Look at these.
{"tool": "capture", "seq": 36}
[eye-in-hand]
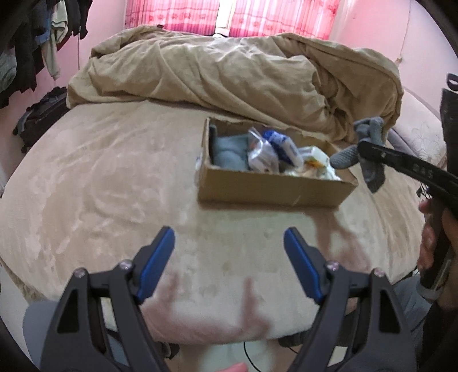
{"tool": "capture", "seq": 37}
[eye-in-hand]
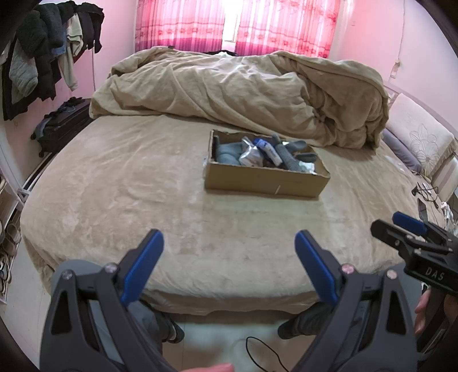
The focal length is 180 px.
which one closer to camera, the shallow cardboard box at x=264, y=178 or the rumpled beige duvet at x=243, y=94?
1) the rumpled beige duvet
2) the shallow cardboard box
2) the shallow cardboard box
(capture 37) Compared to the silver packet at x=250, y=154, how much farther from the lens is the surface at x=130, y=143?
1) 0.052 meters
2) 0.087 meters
2) 0.087 meters
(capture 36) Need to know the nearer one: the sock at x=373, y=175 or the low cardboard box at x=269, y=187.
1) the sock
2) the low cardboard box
1) the sock
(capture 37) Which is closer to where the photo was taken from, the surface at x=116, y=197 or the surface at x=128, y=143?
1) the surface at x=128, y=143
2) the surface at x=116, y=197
2) the surface at x=116, y=197
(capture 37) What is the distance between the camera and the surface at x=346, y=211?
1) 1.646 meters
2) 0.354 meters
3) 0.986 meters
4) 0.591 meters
2) 0.354 meters
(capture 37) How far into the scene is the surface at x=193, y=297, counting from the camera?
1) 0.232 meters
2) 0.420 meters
1) 0.232 meters
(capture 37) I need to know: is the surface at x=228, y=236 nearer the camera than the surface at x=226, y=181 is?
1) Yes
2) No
1) Yes
